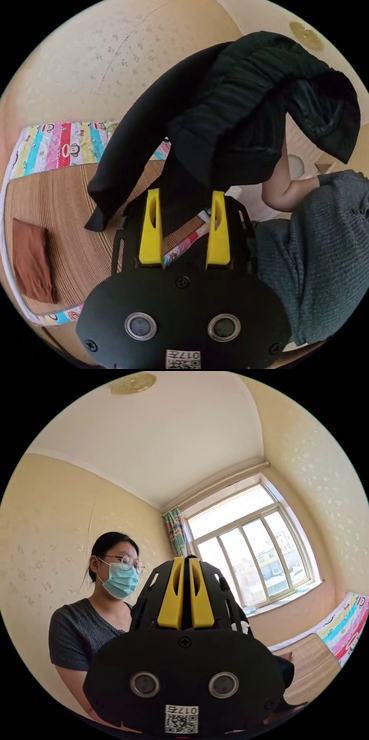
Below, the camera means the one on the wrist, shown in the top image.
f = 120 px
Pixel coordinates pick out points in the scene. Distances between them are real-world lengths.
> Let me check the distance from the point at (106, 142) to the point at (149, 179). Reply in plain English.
Going straight from the point at (106, 142) to the point at (149, 179) covers 54.6 cm.
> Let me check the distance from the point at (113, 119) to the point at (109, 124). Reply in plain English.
Going straight from the point at (113, 119) to the point at (109, 124) covers 13.2 cm.
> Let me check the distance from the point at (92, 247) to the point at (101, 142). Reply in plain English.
Going straight from the point at (92, 247) to the point at (101, 142) covers 86.4 cm.
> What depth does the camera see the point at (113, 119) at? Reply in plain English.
The depth of the point at (113, 119) is 106.4 cm.
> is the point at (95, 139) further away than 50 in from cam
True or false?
False
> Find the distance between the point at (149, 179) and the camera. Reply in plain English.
Relative to the camera, the point at (149, 179) sits at a depth of 87.2 cm.
